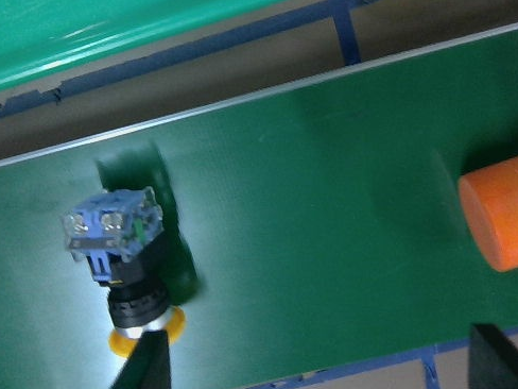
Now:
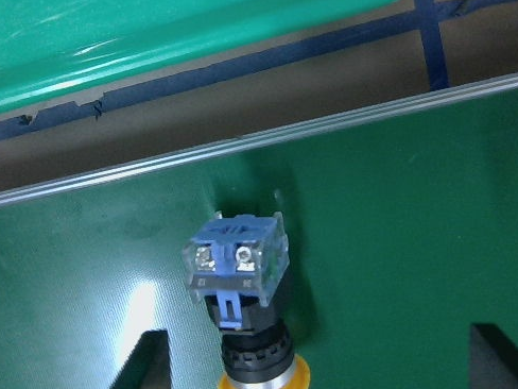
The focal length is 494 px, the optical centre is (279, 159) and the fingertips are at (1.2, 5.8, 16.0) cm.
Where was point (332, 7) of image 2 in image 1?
[247, 0]
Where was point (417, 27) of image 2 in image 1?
[330, 15]
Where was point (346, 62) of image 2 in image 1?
[269, 47]
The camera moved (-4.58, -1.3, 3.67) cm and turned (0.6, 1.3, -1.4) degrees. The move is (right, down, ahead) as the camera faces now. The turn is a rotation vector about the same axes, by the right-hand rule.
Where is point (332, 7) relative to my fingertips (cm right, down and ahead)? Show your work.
Same point in image 1: (247, 0)
Lens distortion: small
With the camera's turn undone = (247, 0) rotated by (-0.6, -1.3, 1.4) degrees = (240, 5)
Disparity in x = 240 - 332 = -92 px
Pixels from centre = 240 - 279 = -39 px
Depth = (focal length × move right - pixels from centre × move ahead) / disparity = (494 × (-4.58) - (-39) × 3.67) / (-92) = (-2262.52 - (-143.13)) / (-92) = -2119.39 / (-92) = 23.0 cm
Right of the camera = (x - centre x) × depth / focal length = (332 - 279) × 23.0 / 494 = 2.5 cm
Down from the camera = (y - centre y) × depth / focal length = (7 - 159) × 23.0 / 494 = -7.1 cm
Offset = (right, down, depth) - fingertips = (2.5, -7.1, 23.0) - (1.2, 5.8, 16.0) = (1.3, -12.9, 7.0) cm
Between the fingers? no
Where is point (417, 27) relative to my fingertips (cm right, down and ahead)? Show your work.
Same point in image 1: (330, 15)
Lens distortion: small
With the camera's turn undone = (330, 15) rotated by (-0.6, -1.3, 1.4) degrees = (322, 22)
Disparity in x = 322 - 417 = -95 px
Pixels from centre = 322 - 279 = 43 px
Depth = (focal length × move right - pixels from centre × move ahead) / disparity = (494 × (-4.58) - 43 × 3.67) / (-95) = (-2262.52 - 157.81) / (-95) = -2420.33 / (-95) = 25.5 cm
Right of the camera = (x - centre x) × depth / focal length = (417 - 279) × 25.5 / 494 = 7.1 cm
Down from the camera = (y - centre y) × depth / focal length = (27 - 159) × 25.5 / 494 = -6.8 cm
Offset = (right, down, depth) - fingertips = (7.1, -6.8, 25.5) - (1.2, 5.8, 16.0) = (5.9, -12.6, 9.5) cm
Between the fingers? no
